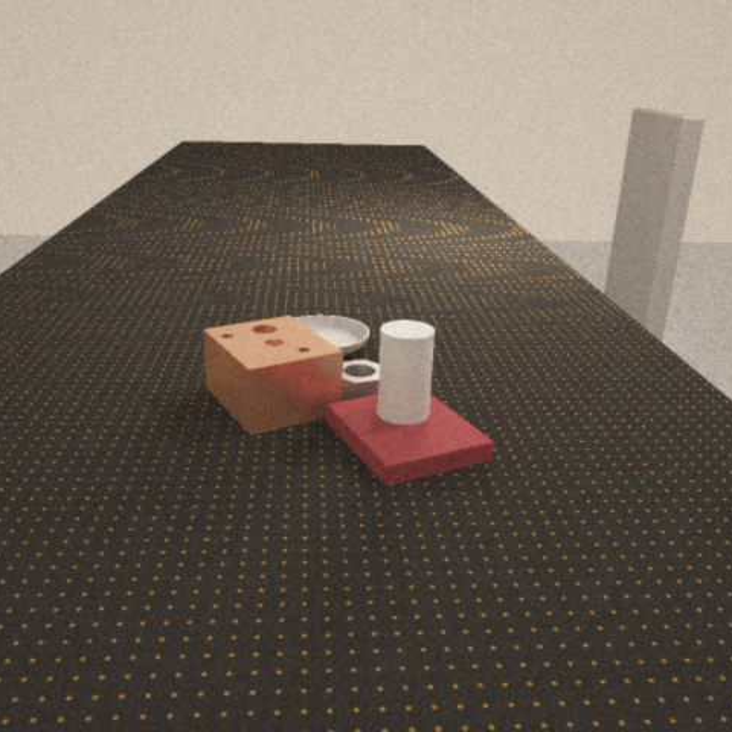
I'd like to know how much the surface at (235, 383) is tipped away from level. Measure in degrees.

90 degrees

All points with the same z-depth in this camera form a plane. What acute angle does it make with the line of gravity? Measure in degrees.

23 degrees

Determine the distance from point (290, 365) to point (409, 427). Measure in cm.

8.9 centimeters

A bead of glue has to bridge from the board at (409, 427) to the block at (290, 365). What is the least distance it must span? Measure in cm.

0.6 centimeters

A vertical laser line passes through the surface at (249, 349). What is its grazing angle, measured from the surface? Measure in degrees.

90 degrees

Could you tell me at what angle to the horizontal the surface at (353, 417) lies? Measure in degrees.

1 degree

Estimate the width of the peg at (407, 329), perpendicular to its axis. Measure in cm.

3.5 centimeters

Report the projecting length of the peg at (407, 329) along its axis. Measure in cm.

6.0 centimeters

